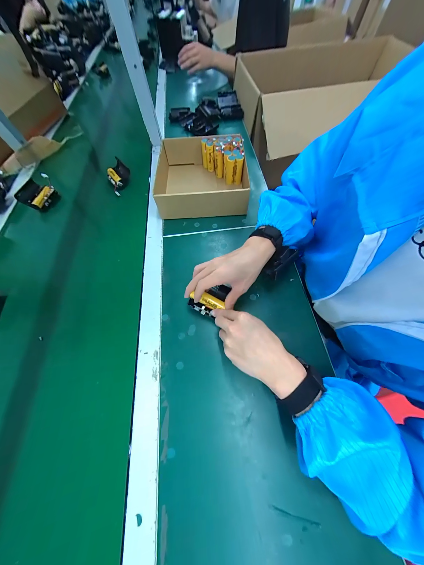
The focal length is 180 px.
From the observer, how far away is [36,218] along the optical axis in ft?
1.90

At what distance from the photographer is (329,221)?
0.29 meters

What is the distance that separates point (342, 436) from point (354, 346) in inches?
6.14

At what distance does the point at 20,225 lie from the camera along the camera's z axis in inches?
22.02

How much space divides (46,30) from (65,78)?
0.42m

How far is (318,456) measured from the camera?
0.629 ft

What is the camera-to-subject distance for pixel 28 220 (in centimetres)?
56.8

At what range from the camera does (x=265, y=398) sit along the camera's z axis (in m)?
0.31

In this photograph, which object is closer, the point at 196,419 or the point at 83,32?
the point at 196,419

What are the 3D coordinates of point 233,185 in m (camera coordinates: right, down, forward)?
(0.063, -0.280, 0.532)

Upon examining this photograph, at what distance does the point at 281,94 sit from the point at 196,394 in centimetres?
84.2

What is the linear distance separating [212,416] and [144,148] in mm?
794

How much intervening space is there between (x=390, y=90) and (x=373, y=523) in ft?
1.43

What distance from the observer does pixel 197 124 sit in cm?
67.8

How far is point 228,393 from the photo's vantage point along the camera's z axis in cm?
31.1

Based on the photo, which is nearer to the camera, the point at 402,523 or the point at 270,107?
the point at 402,523

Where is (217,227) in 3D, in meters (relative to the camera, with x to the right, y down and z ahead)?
(0.013, -0.142, 0.474)

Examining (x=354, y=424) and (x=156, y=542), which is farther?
(x=156, y=542)

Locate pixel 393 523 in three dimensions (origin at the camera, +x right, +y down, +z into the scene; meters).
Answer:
(0.165, 0.219, 0.168)

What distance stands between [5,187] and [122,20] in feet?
1.89

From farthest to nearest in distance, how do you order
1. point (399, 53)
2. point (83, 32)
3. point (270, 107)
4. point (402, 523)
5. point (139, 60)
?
point (83, 32)
point (399, 53)
point (270, 107)
point (139, 60)
point (402, 523)

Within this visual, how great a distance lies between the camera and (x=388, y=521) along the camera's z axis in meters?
0.17

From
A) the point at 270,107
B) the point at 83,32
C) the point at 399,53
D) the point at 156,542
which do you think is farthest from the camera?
the point at 83,32
